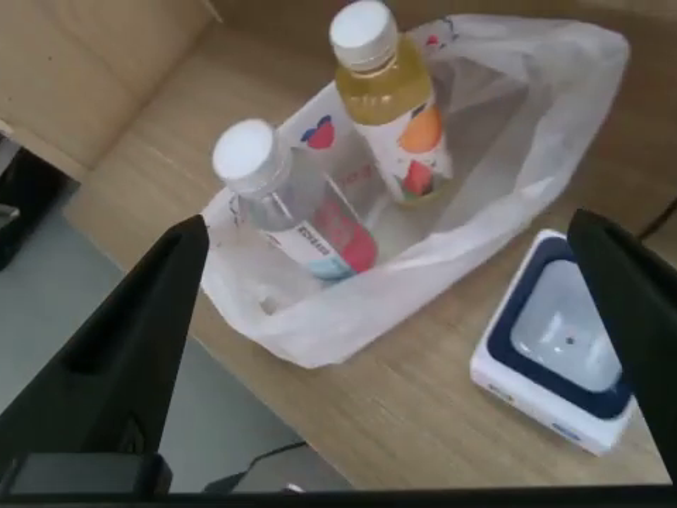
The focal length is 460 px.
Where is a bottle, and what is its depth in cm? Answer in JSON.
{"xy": [292, 199], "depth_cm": 25.8}
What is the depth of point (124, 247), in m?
0.525
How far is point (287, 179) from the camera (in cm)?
24.9
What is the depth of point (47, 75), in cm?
53.6
